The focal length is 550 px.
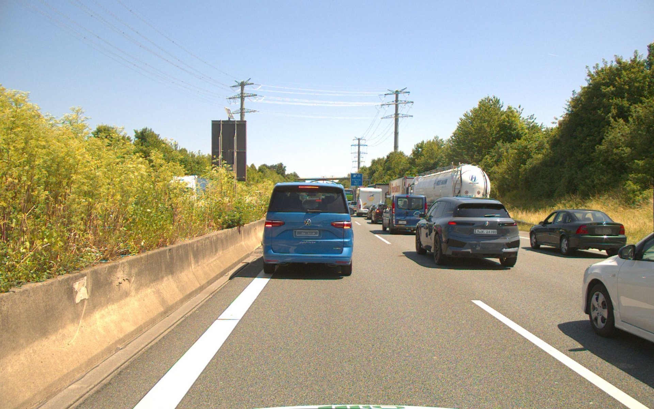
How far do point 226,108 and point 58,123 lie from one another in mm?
13278

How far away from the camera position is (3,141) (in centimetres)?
471

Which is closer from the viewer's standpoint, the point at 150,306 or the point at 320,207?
the point at 150,306

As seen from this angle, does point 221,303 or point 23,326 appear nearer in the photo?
point 23,326

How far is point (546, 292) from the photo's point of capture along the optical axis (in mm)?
9668

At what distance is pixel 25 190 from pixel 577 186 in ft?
146

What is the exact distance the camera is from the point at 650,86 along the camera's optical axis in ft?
139

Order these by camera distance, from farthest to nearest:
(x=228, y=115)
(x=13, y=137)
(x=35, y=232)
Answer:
(x=228, y=115) → (x=35, y=232) → (x=13, y=137)

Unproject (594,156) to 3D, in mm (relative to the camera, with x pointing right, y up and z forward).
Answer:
(19647, 3207, 41154)

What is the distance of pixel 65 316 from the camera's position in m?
5.02

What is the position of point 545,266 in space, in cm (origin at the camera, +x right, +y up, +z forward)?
(543, -157, 1399)

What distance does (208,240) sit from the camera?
1111cm

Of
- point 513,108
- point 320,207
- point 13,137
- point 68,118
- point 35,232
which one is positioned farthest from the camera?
point 513,108

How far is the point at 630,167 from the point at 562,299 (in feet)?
112

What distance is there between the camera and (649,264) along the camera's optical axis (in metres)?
5.72

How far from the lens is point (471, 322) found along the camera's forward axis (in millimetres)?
7244

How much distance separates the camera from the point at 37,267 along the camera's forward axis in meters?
4.77

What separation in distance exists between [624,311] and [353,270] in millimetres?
6065

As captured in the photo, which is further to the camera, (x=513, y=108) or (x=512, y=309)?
(x=513, y=108)

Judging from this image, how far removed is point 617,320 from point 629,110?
4061cm

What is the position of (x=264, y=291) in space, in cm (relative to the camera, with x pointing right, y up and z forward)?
(-117, -148, 944)

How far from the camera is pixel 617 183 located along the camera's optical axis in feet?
126

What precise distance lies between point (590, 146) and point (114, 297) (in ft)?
139
